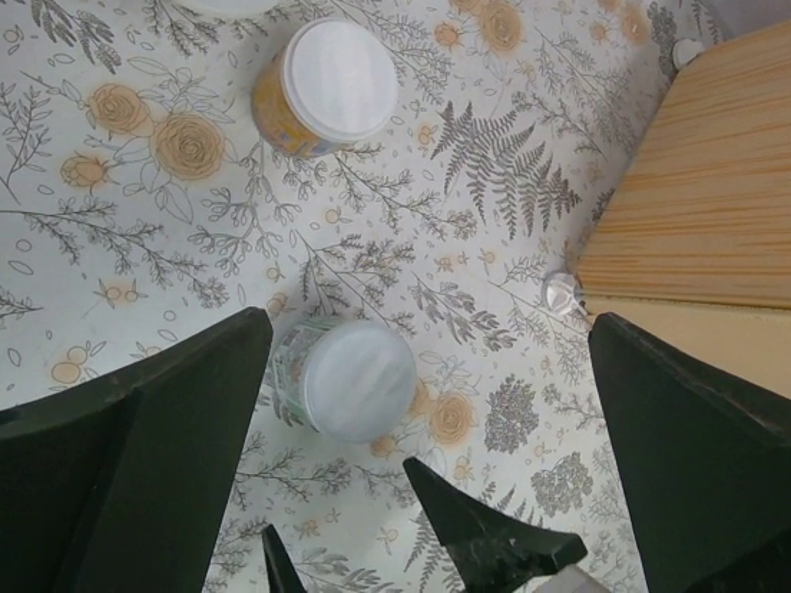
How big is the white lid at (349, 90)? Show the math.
True size: about 6.4 cm
Edge pixels: (294, 36), (384, 125)
Size in the image = sqrt((384 - 294)^2 + (125 - 36)^2) = 127 px
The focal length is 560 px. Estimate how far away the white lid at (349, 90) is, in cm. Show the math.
Depth = focal length * true size / size in the image = 560 * 6.4 / 127 = 28.2 cm
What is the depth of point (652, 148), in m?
0.515
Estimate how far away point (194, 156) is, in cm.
32.5
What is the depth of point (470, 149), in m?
0.433
